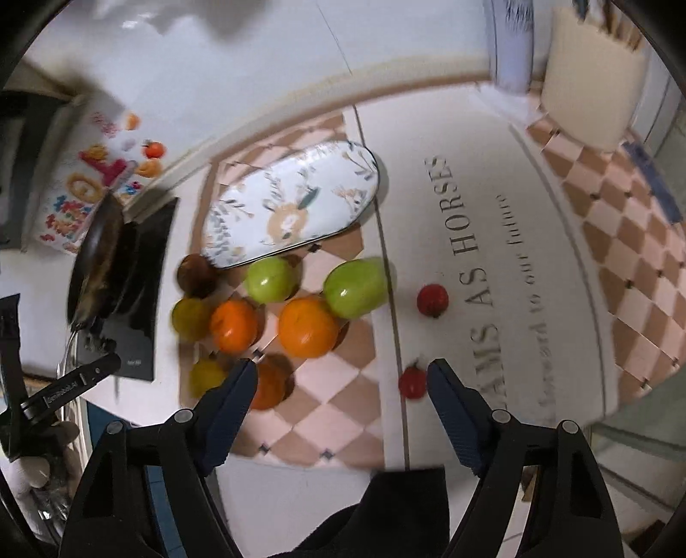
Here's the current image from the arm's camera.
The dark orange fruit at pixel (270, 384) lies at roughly 9.7 inches from the camera.
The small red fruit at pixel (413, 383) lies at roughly 8.5 inches from the camera.
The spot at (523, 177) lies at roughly 9.7 inches from the camera.
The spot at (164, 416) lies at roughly 13.0 inches from the camera.
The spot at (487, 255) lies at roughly 9.5 inches from the camera.
